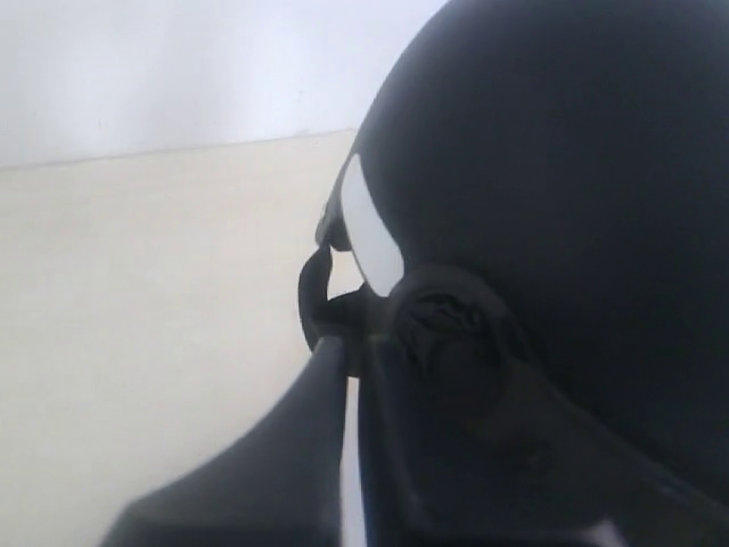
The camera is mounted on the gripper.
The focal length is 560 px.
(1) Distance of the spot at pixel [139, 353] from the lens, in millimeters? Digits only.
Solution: 463
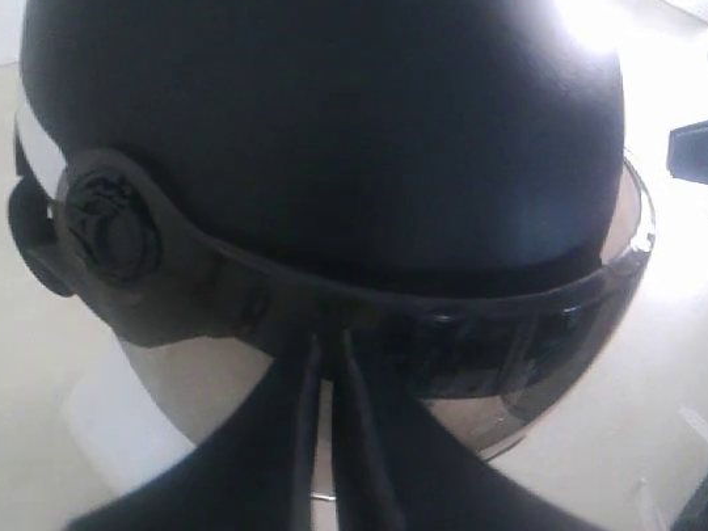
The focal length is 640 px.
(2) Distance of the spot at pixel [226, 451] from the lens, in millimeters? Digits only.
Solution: 75
